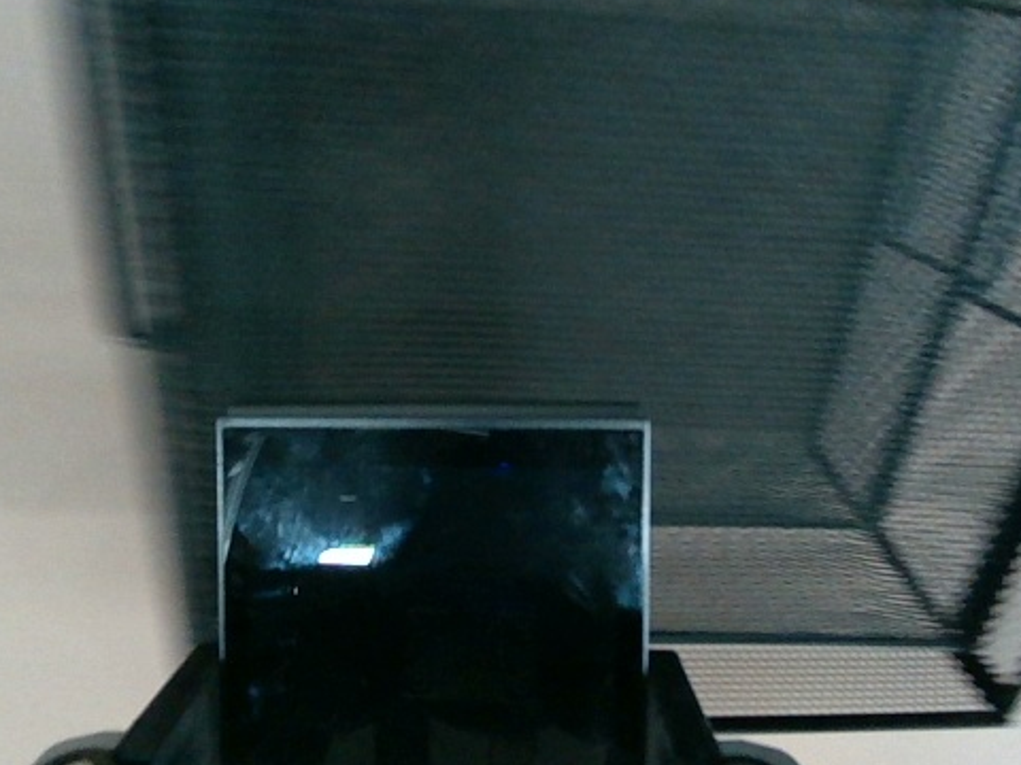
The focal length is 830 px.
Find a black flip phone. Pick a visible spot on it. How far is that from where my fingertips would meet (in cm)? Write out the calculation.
Where the fingertips would meet: at (442, 676), depth ≈ 16.4 cm
Black flip phone: at (437, 576), depth ≈ 13.9 cm
Ahead = object depth - fingertip depth = 13.9 - 16.4 = -2.5 cm
Right of the fingertips ≈ 0.1 cm
Down from the fingertips ≈ -2.6 cm
Total distance = √(ahead² + right² + down²) = √((-2.5)² + 0.1² + (-2.6)²) = 3.6 cm
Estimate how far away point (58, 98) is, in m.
0.295
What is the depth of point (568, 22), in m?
0.295
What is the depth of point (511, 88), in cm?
30.3
